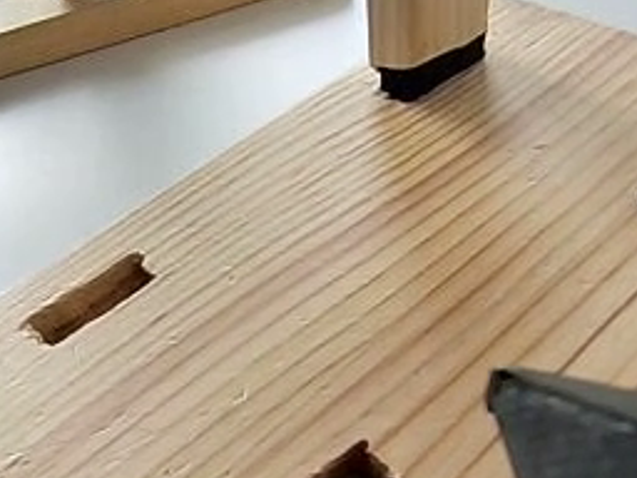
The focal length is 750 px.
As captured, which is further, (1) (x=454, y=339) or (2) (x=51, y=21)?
(2) (x=51, y=21)

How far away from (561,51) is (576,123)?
3.7 centimetres

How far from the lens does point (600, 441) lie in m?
0.077

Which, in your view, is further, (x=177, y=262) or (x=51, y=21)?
(x=51, y=21)

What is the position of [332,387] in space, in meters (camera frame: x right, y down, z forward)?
(0.003, 0.033, 0.171)

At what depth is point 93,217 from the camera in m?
0.257

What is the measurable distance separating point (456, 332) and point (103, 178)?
0.150 meters

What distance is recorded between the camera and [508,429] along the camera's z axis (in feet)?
0.307

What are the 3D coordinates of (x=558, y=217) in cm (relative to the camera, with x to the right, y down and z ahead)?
(5.9, -0.4, 20.3)

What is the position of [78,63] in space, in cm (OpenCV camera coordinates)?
(-10.5, -7.7, 33.2)

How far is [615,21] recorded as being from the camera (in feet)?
1.027

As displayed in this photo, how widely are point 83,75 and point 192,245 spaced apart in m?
0.152

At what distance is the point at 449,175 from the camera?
0.219m

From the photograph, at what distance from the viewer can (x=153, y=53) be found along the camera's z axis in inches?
13.09

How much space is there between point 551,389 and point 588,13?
0.262 metres

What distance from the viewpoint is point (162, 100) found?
0.306 metres

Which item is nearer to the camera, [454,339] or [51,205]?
[454,339]

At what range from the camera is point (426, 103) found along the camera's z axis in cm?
24.5

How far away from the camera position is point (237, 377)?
174mm

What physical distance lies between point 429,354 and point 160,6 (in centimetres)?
22.9

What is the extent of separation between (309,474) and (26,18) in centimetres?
25.7
